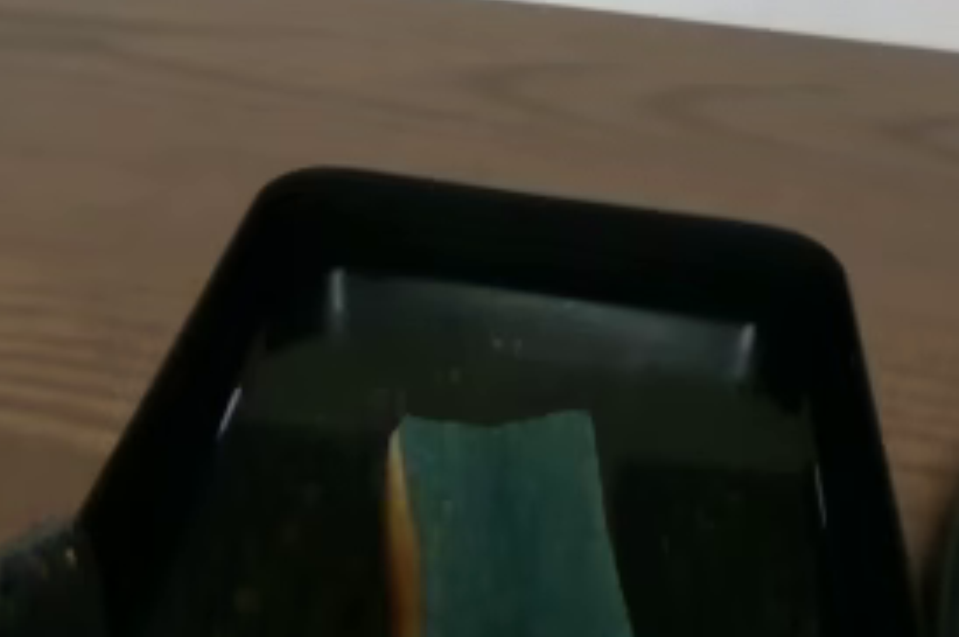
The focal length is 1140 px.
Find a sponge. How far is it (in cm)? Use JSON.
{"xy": [519, 596], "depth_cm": 25.1}
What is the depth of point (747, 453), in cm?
33.4
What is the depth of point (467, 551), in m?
0.259
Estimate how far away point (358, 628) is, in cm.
27.0
